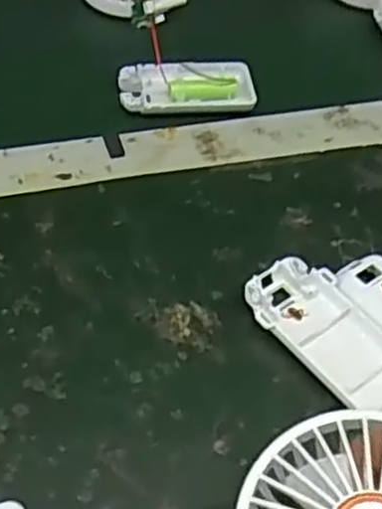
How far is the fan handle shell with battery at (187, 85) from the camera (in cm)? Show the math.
Endpoints: (118, 89), (253, 86)
True size ≈ 9.7 cm
Size in pixels = sqrt((253 - 118)^2 + (89 - 86)^2) = 135 px
Focal length ≈ 730 px
Depth = focal length * true size / size in pixels = 730 * 9.7 / 135 = 52.5 cm
